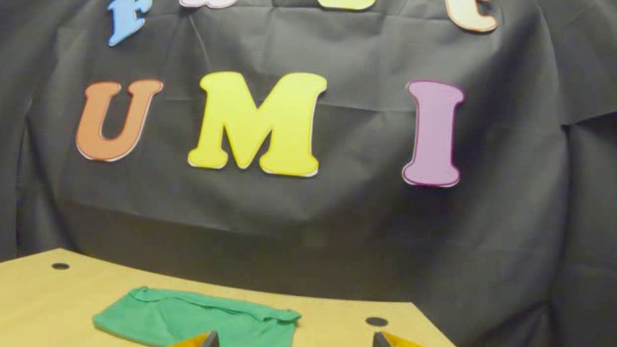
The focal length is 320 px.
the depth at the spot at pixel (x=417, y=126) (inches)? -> approx. 28.8in
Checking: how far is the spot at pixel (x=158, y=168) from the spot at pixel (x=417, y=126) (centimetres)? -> approx. 68.3cm
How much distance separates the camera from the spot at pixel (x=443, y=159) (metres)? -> approx. 0.714m
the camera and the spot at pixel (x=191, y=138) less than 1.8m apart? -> yes
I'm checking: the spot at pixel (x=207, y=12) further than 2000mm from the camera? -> no
